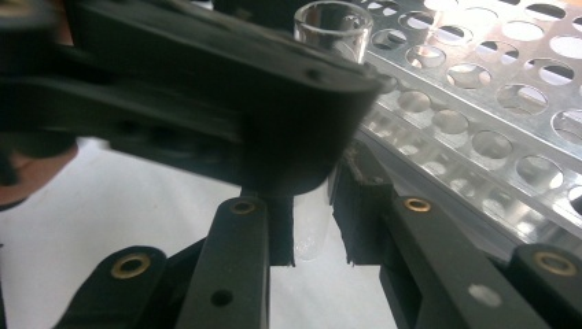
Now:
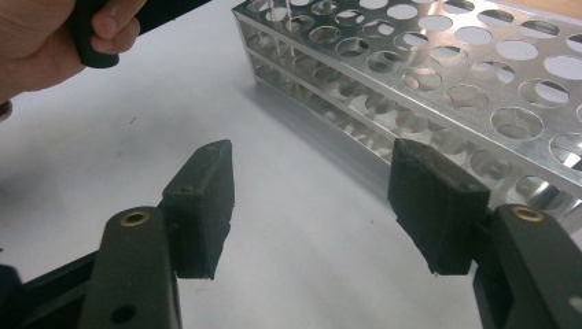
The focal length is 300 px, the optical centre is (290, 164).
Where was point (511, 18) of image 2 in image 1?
[516, 1]
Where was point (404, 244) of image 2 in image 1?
hidden
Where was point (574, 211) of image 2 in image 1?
out of view
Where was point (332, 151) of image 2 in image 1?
hidden
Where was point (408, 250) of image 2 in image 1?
hidden
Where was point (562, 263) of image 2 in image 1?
on the gripper
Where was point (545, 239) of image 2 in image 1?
on the gripper
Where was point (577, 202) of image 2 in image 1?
out of view
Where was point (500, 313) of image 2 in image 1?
on the gripper
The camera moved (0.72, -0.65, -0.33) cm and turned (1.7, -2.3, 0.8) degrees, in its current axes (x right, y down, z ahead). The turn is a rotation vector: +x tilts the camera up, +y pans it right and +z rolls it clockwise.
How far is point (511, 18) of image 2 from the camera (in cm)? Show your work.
Match in image 1: (516, 1)
Lens distortion: small
Without the rotation = (516, 1) rotated by (-1.7, 2.3, -0.8) degrees = (529, 4)
Disparity in x = 529 - 511 = 18 px
Pixels from centre = 529 - 290 = 239 px
Depth = (focal length * move right - pixels from centre * move ahead) / disparity = (300 * 0.72 - 239 * (-0.33)) / 18 = (216 - (-78.87)) / 18 = 294.87 / 18 = 16.4 cm
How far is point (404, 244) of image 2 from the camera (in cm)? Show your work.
Match in image 1: hidden, so can't triangulate
Estimated depth: about 17.6 cm
